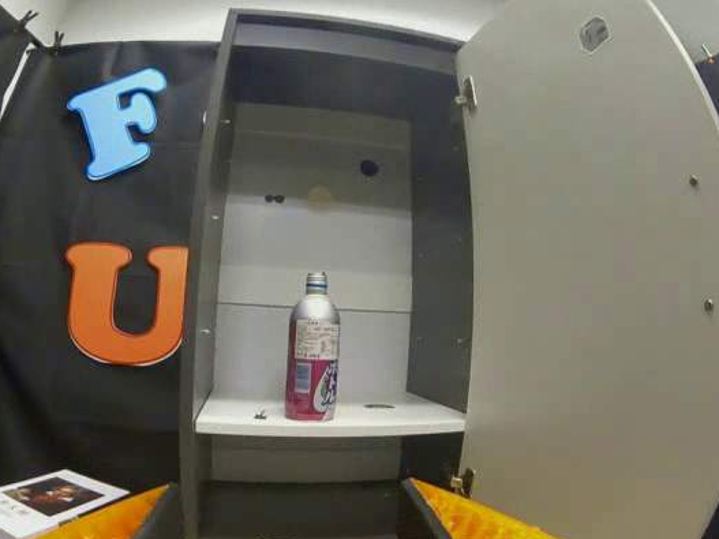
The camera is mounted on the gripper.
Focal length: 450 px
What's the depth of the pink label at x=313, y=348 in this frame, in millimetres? Looks like 478 mm.
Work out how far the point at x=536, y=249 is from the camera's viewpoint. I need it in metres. It's 0.426 m away.
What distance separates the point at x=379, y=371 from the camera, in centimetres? 74.2 cm or so.
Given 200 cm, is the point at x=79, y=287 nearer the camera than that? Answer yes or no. yes
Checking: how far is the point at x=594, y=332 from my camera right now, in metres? The depth is 0.338 m.
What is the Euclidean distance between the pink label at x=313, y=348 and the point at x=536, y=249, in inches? I get 10.7 in.
